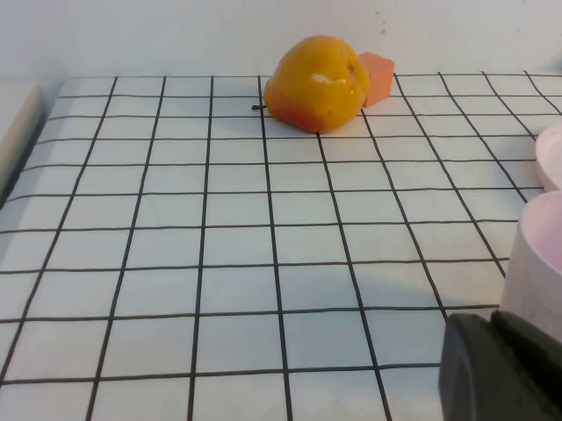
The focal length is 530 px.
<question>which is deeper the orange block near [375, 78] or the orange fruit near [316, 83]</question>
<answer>The orange block</answer>
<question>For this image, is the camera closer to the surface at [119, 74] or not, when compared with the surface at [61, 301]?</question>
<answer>No</answer>
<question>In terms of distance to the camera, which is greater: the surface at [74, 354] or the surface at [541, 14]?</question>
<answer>The surface at [541, 14]</answer>
